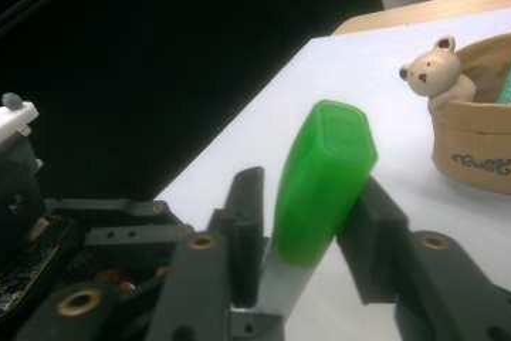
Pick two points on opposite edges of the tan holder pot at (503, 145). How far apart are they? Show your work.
Real size ≈ 9.6 cm
Opposite edges: (501, 36), (501, 191)
Size in the image = 191 - 36 = 155 px
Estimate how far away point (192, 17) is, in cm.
102.9
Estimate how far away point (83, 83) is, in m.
0.947
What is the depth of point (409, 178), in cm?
24.9
